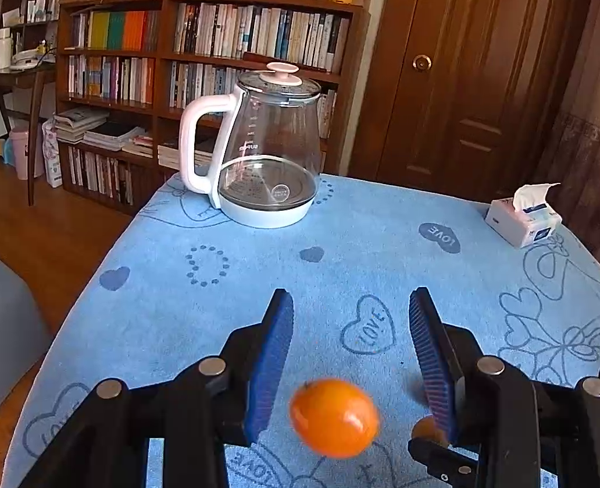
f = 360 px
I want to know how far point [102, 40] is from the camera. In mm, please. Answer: I'd say 1409 millimeters.
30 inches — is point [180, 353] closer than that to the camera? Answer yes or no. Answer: yes
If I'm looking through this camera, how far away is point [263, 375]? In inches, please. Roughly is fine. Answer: Somewhere near 3 inches.
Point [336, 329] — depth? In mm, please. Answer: Maybe 352 millimeters.
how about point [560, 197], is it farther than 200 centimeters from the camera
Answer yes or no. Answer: no
